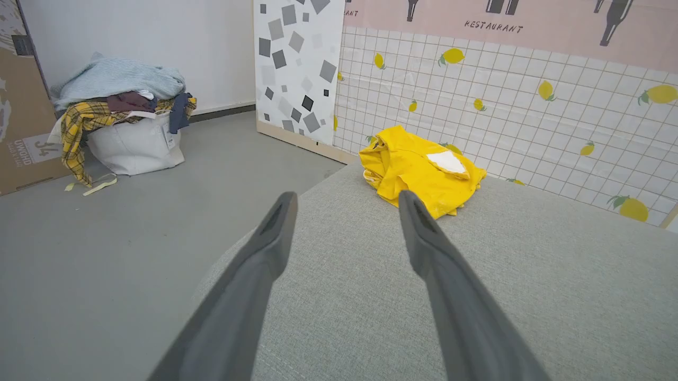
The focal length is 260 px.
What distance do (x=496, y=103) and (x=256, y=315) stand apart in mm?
1051

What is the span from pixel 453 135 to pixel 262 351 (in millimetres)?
995

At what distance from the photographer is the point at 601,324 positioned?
23.5 centimetres

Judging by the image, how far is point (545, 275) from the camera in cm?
28.4

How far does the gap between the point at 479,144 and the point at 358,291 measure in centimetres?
90.7

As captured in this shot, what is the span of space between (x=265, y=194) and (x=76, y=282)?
2.033ft

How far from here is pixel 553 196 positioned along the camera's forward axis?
1.513 ft

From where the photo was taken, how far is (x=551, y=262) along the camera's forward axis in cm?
30.1

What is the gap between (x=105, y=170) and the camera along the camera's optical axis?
43.21 inches

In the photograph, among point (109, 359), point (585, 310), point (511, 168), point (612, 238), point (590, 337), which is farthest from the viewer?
point (511, 168)

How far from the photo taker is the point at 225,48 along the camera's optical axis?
1623 mm

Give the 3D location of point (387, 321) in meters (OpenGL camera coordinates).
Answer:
(0.048, -0.133, -0.241)

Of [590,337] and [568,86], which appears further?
[568,86]

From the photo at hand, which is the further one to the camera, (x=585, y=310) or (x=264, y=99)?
(x=264, y=99)

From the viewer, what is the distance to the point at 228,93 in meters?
1.772

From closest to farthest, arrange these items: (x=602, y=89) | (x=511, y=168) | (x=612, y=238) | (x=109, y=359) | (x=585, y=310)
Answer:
(x=585, y=310)
(x=612, y=238)
(x=109, y=359)
(x=602, y=89)
(x=511, y=168)

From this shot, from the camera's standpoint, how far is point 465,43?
0.874m

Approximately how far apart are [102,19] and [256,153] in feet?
2.869

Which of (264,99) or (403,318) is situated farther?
(264,99)

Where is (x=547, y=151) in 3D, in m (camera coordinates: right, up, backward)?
(0.720, 0.099, -0.860)

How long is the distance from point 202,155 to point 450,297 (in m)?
1.449

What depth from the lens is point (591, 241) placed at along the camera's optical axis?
34.3 cm

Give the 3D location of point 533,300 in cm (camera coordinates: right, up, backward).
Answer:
(20.3, -12.4, -25.8)
